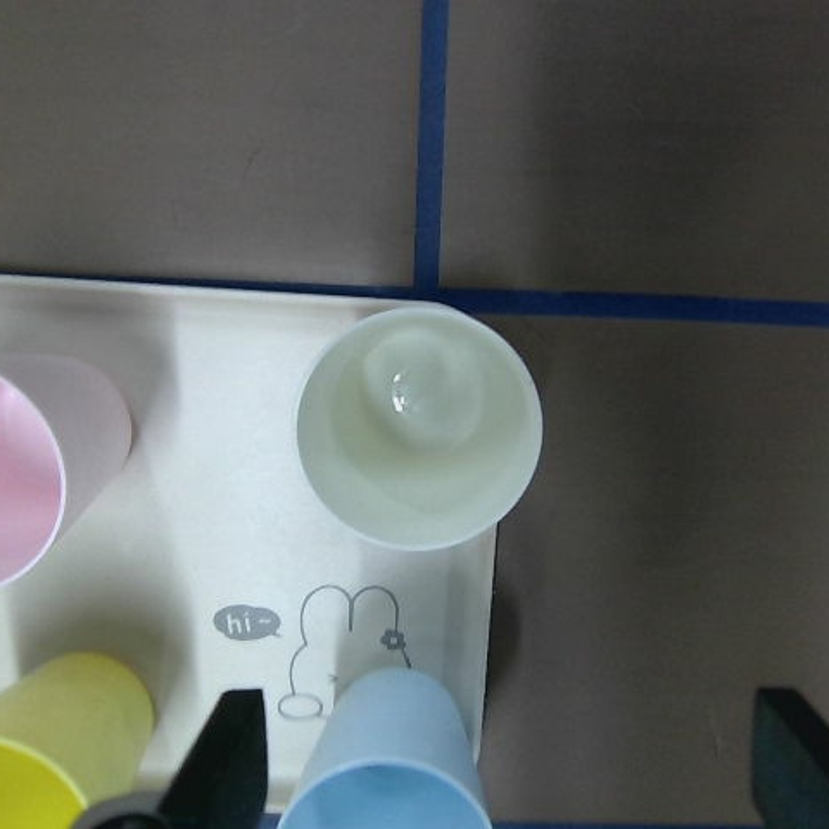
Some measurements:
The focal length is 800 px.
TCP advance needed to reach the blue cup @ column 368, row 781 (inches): 7
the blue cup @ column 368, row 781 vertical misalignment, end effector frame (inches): down: 5
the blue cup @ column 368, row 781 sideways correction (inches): left: 2
